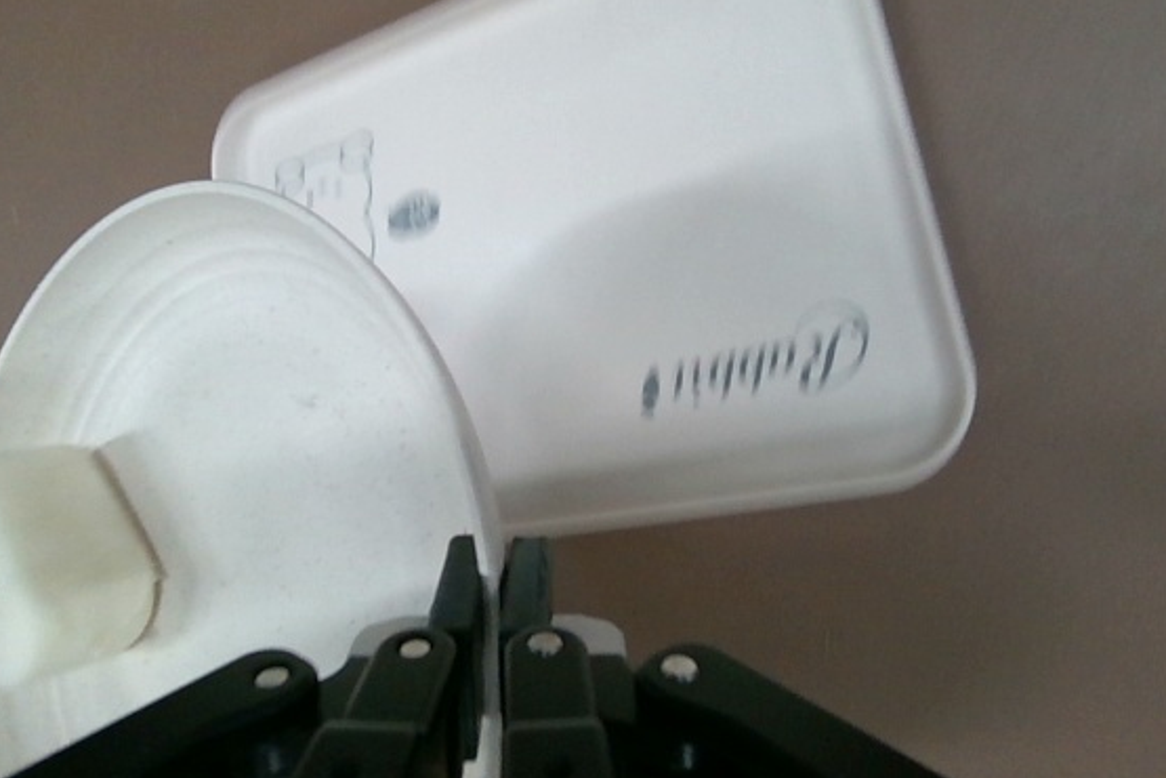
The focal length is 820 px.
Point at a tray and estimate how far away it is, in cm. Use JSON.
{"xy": [717, 198], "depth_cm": 29.8}
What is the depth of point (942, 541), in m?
0.272
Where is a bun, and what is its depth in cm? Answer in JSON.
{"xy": [45, 560], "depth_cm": 20.8}
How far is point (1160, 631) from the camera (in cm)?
24.7
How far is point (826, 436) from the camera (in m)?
0.282
